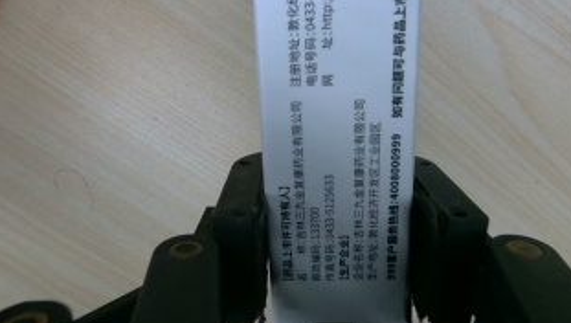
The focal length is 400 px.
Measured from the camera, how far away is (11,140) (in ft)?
0.572

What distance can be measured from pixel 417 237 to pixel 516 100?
11.8 centimetres

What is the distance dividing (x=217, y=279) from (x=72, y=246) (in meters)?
0.158

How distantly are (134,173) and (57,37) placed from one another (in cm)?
6.3

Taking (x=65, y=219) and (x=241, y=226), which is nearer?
(x=241, y=226)

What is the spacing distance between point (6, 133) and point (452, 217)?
7.22 inches

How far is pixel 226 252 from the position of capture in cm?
7.5

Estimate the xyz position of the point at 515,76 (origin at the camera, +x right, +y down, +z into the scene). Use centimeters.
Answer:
(9.6, -3.6, 16.3)

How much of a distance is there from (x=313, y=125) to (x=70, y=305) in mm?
184

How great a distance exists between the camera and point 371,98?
76 mm

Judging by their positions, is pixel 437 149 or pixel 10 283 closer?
pixel 437 149

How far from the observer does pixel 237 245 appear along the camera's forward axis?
0.075m

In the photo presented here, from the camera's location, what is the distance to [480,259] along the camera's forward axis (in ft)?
0.238

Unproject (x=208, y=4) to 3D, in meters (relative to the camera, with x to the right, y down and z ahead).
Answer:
(-0.030, -0.062, 0.157)

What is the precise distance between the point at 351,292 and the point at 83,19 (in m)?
0.146

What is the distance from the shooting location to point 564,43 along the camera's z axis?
0.159 m

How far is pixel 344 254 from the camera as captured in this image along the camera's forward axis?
0.084 metres

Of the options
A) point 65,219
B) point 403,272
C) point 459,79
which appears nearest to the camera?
point 403,272

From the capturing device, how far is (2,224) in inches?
7.36

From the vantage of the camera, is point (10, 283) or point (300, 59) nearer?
point (300, 59)

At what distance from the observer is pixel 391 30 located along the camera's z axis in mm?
73

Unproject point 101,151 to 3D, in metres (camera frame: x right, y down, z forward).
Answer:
(-0.080, -0.004, 0.175)

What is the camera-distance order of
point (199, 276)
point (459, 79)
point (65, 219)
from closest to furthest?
point (199, 276)
point (459, 79)
point (65, 219)
